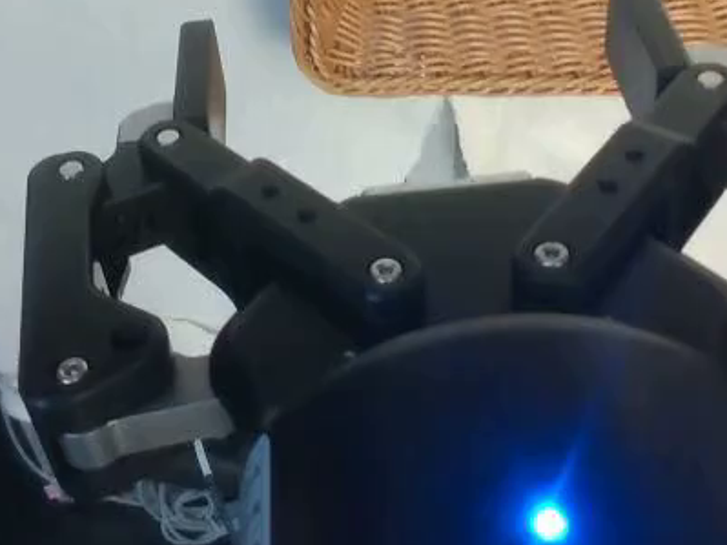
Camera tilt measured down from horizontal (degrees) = 37
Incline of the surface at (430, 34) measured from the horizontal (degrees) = 68
